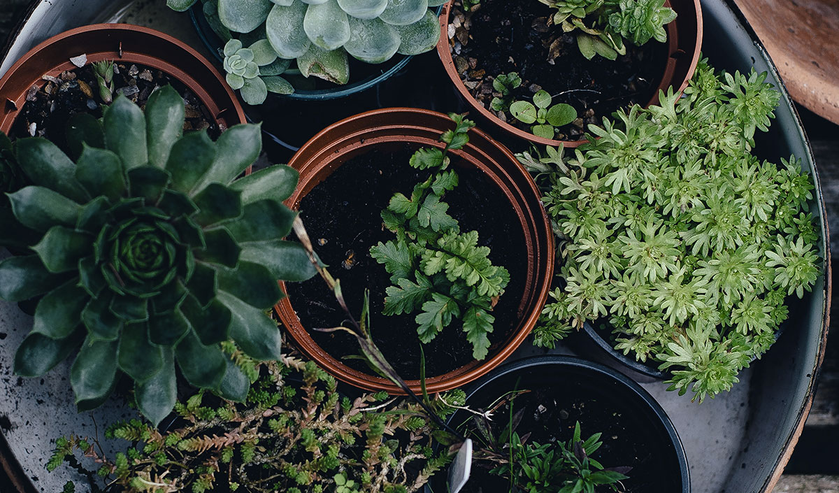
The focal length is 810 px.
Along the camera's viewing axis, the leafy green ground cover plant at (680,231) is 0.304 meters out.
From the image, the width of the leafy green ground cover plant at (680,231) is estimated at 0.099 meters.
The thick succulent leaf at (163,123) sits 0.254 meters from the camera.
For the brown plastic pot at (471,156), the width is 0.109 meters.
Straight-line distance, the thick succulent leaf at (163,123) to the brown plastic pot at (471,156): 0.120 meters.
